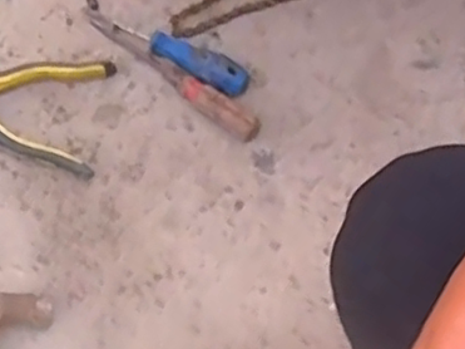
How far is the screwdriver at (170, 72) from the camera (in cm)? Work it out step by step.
Edge pixels: (87, 15), (257, 134)
Actual size across the view ≈ 19.9 cm
Apparent size = √((257 − 87)² + (134 − 15)²) = 208 px
Focal length ≈ 760 px
Distance from the camera = focal length × actual size ÷ apparent size = 760 × 19.9 ÷ 208 = 72.7 cm
